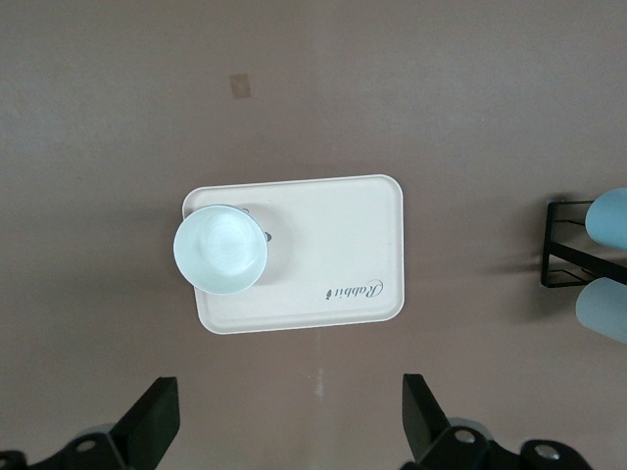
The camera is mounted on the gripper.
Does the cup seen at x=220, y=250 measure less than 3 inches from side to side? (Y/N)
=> N
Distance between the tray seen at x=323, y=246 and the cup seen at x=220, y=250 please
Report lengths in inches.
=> 5.7 inches
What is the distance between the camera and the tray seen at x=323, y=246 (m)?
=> 0.550 meters
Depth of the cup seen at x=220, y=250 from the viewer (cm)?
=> 52.6 centimeters
